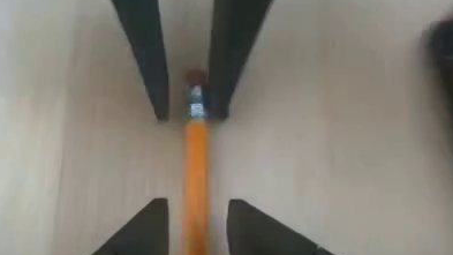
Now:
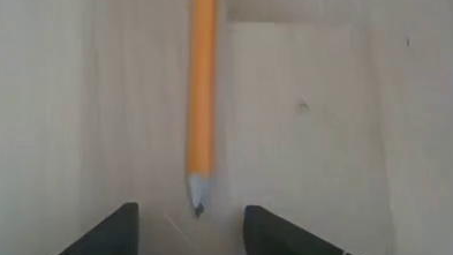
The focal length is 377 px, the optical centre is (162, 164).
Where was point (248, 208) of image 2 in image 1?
on the gripper
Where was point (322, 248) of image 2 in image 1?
on the gripper
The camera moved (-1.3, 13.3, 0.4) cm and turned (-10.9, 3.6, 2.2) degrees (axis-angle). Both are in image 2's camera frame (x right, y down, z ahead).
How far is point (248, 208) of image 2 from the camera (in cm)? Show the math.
Same point in image 1: it moves with the camera, so can't triangulate
Depth ≈ 10.7 cm
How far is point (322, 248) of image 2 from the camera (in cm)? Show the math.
Same point in image 1: it moves with the camera, so can't triangulate
Depth ≈ 7.9 cm
